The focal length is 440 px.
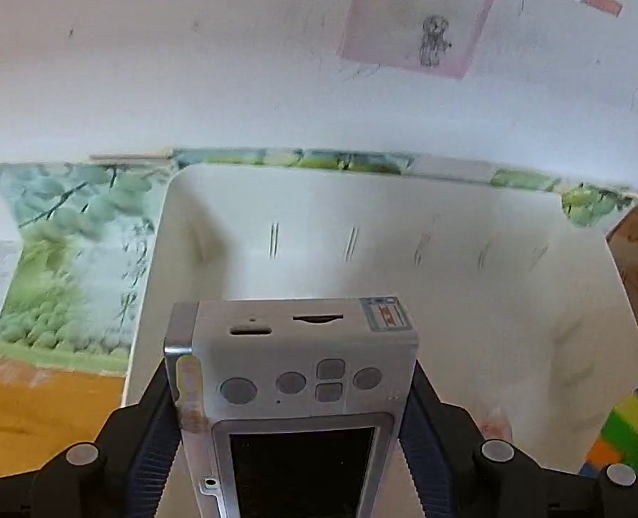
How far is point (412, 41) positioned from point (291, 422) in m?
0.188

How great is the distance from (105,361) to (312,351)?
230 millimetres

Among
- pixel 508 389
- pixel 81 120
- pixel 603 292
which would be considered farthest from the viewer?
pixel 508 389

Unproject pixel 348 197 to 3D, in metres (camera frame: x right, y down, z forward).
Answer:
(0.019, -0.040, 0.287)

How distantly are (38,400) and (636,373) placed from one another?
397 mm

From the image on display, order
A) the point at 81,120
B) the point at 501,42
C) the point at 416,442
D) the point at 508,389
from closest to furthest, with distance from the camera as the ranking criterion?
the point at 416,442 → the point at 501,42 → the point at 81,120 → the point at 508,389

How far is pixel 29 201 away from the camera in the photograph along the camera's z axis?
27.4cm

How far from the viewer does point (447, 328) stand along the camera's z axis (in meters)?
0.315

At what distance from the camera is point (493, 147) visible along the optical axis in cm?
26.0

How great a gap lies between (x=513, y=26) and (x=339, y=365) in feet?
0.654

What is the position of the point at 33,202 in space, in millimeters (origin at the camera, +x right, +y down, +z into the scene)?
(-211, -42, 276)

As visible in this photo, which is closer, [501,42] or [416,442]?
[416,442]

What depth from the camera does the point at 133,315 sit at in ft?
0.954

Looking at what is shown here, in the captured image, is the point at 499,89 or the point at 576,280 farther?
the point at 576,280

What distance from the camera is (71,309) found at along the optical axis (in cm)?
28.5

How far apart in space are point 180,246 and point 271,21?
147 mm

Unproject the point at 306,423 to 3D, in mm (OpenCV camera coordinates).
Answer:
(-3, 40, 101)

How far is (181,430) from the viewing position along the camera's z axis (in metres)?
0.100

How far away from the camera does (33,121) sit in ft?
0.718

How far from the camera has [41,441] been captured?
0.228 m

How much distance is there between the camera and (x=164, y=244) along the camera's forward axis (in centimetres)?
23.7

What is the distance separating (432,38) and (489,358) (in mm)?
223

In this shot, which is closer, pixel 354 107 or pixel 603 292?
pixel 354 107
